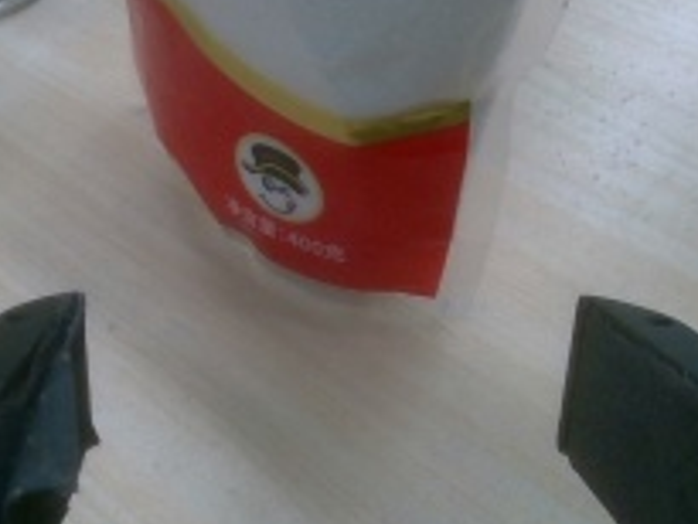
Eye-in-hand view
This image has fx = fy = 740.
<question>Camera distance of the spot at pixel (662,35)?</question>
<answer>28.0 centimeters.</answer>
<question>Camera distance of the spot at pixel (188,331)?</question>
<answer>17.6 centimeters.</answer>
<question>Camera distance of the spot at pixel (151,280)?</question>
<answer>18.5 centimeters.</answer>
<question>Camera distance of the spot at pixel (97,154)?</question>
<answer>21.2 centimeters.</answer>
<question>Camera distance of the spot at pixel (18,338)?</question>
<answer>8.0 centimeters.</answer>
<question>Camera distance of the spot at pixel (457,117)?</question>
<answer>13.2 centimeters.</answer>
